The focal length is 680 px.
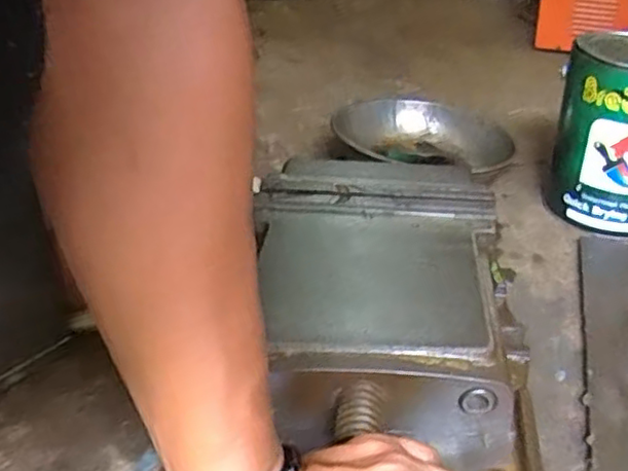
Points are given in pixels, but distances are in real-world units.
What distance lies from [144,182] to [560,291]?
0.560 metres

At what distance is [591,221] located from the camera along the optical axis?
2.621ft

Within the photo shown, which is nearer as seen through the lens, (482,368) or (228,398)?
(228,398)

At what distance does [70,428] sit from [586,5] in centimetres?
147.9

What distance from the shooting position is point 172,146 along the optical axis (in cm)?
25.2

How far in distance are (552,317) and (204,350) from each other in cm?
47.8

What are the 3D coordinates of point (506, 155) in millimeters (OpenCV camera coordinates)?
(276, -114, 944)

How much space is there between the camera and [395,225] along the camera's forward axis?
0.553 metres

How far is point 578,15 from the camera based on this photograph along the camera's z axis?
157.5cm

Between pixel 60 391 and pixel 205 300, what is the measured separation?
388 mm

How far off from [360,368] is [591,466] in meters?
0.209

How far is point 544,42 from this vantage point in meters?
1.595

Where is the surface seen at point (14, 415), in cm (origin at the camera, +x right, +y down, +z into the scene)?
(-22.6, 13.9, 57.2)

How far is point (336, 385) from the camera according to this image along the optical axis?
409mm

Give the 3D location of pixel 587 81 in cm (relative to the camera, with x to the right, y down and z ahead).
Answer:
(31.6, -17.8, 74.9)

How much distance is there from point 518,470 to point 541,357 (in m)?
0.168

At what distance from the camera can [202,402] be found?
278mm

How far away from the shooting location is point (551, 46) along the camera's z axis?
1568 millimetres

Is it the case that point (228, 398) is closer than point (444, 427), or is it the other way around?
point (228, 398)

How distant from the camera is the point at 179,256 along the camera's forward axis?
260 mm
